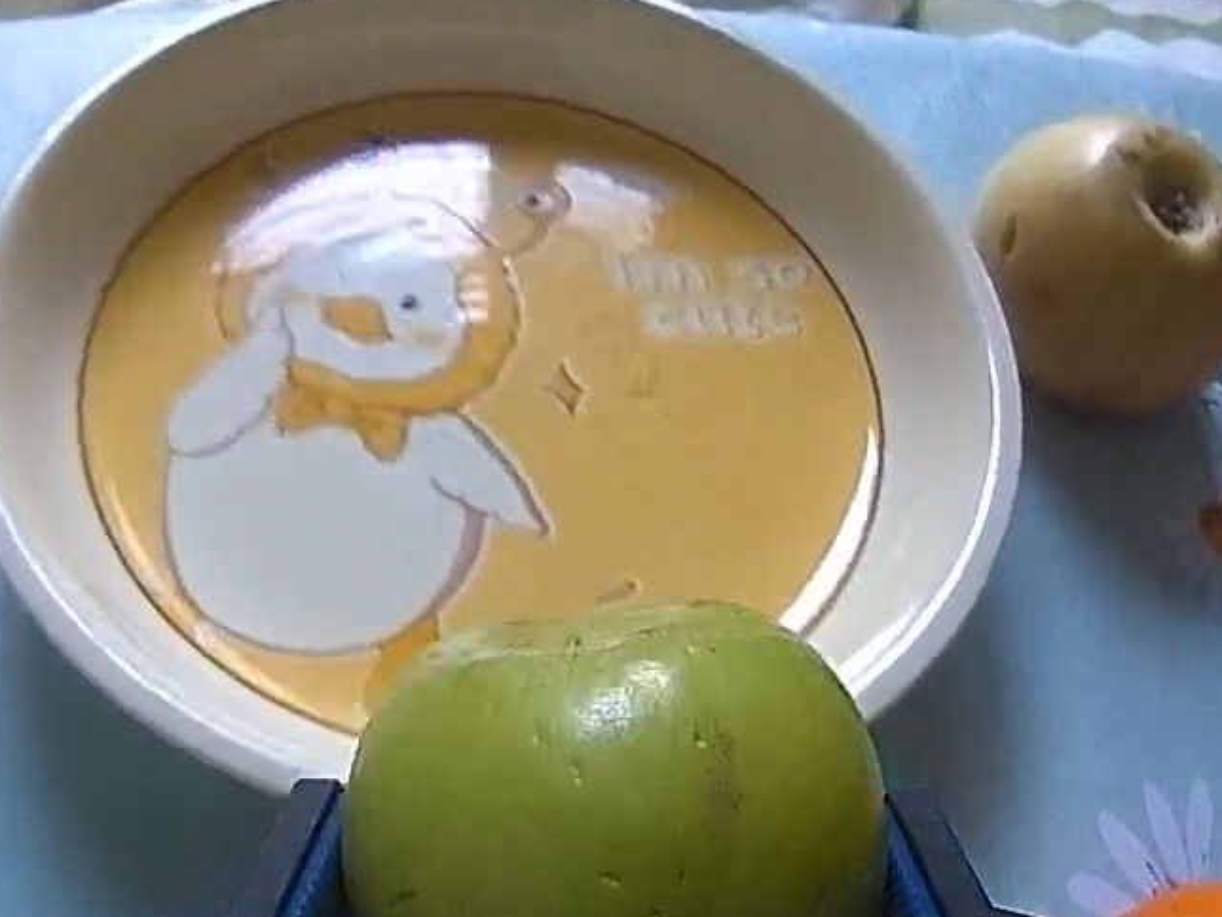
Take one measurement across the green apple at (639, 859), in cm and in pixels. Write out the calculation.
Actual size ≈ 4.8 cm
Opposite edges: (351, 905), (884, 821)
Size in the image = √((884 − 351)² + (905 − 821)²) = 540 px
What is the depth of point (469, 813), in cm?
9.2
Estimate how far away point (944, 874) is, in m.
0.098
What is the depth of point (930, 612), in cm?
18.8
